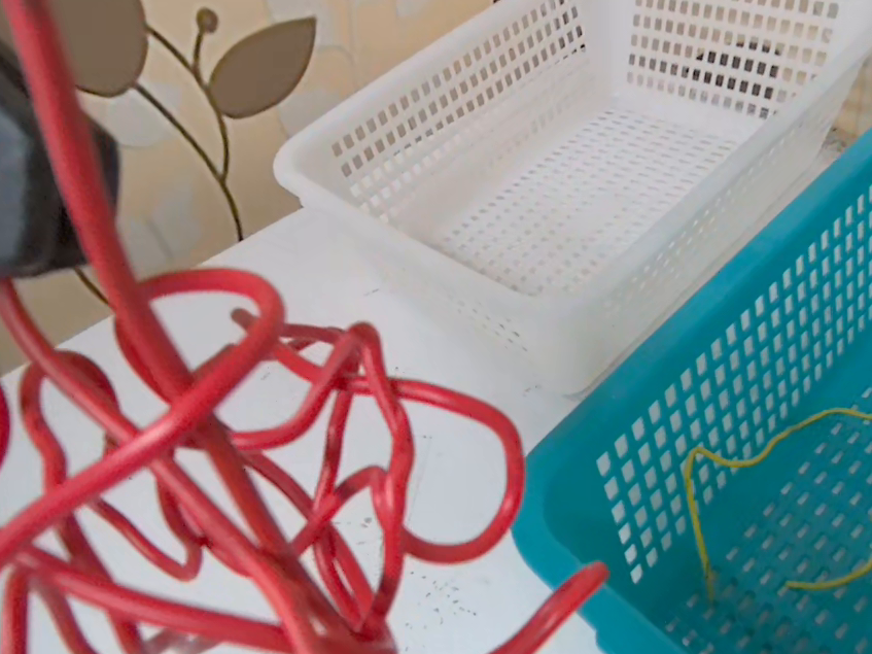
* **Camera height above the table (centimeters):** 31
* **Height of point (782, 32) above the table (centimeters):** 7
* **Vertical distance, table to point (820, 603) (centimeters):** 0
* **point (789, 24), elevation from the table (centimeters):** 8
